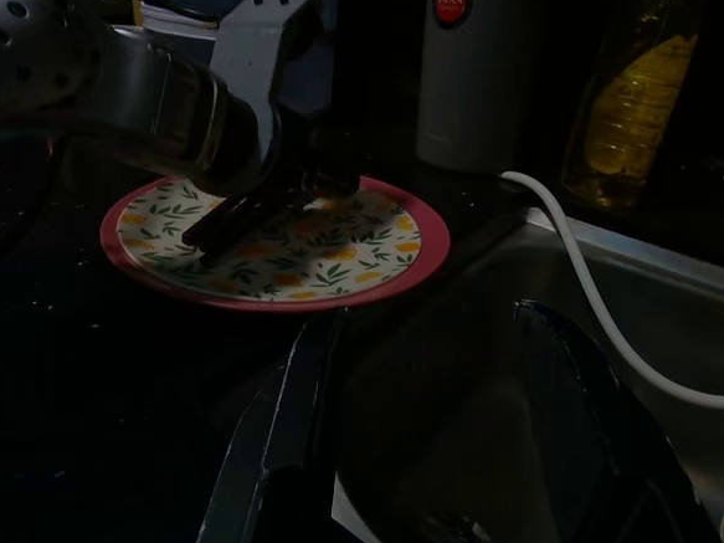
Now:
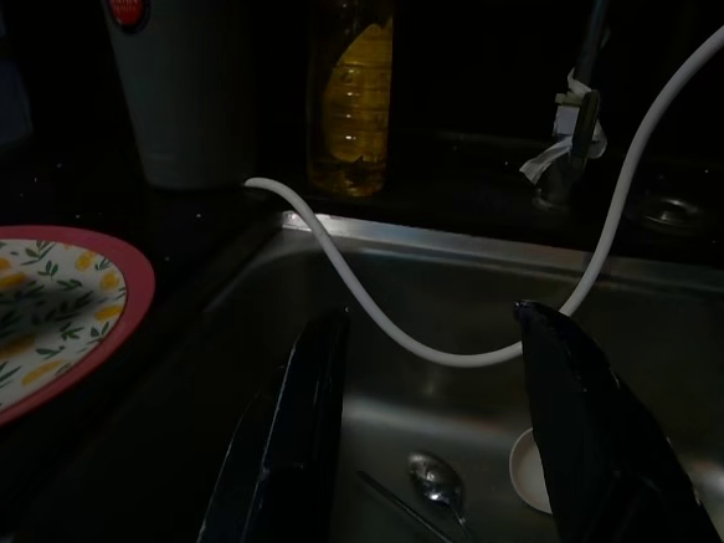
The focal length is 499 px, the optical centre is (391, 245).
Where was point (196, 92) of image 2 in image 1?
[485, 85]
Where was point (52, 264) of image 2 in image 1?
[358, 201]
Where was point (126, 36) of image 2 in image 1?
[441, 31]
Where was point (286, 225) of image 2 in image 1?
[530, 220]
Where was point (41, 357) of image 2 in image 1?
[363, 267]
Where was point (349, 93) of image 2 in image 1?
[625, 105]
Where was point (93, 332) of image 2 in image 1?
[399, 259]
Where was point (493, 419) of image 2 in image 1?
[705, 472]
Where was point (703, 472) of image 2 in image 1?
out of view
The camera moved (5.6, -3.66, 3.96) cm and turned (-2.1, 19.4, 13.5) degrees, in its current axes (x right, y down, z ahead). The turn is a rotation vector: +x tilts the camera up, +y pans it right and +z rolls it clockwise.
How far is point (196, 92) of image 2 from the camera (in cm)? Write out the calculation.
In image 1: (485, 85)
Lens distortion: small
Corrected for the turn = (485, 85) rotated by (2.1, -19.4, -13.5) degrees = (273, 66)
Disparity in x = 273 - 196 = 77 px
Pixels from centre = 273 - 391 = -118 px
Depth = (focal length * move right - pixels from centre * move ahead) / disparity = (499 * 5.6 - (-118) * 3.96) / 77 = (2794.4 - (-467.28)) / 77 = 3261.68 / 77 = 42.4 cm
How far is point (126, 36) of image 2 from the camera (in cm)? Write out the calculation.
In image 1: (441, 31)
Lens distortion: small
Corrected for the turn = (441, 31) rotated by (2.1, -19.4, -13.5) degrees = (213, 14)
Disparity in x = 213 - 126 = 87 px
Pixels from centre = 213 - 391 = -178 px
Depth = (focal length * move right - pixels from centre * move ahead) / disparity = (499 * 5.6 - (-178) * 3.96) / 87 = (2794.4 - (-704.88)) / 87 = 3499.28 / 87 = 40.2 cm
